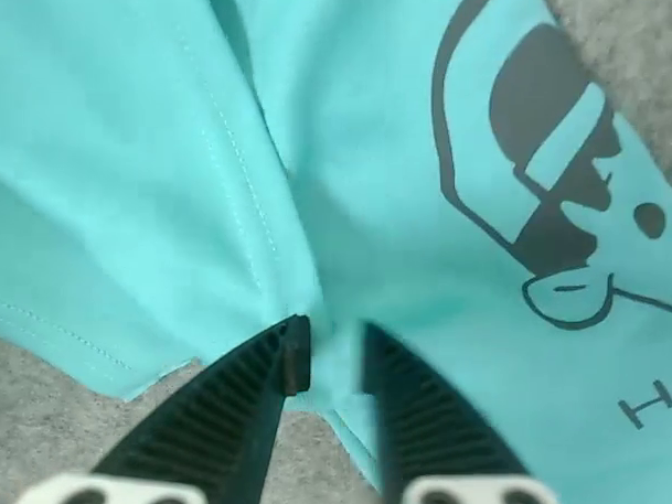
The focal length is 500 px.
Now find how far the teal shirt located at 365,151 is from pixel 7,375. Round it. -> 0.16m
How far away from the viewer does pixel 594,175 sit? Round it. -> 0.14m
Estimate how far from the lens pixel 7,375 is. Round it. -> 0.19m
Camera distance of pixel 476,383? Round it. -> 0.16m
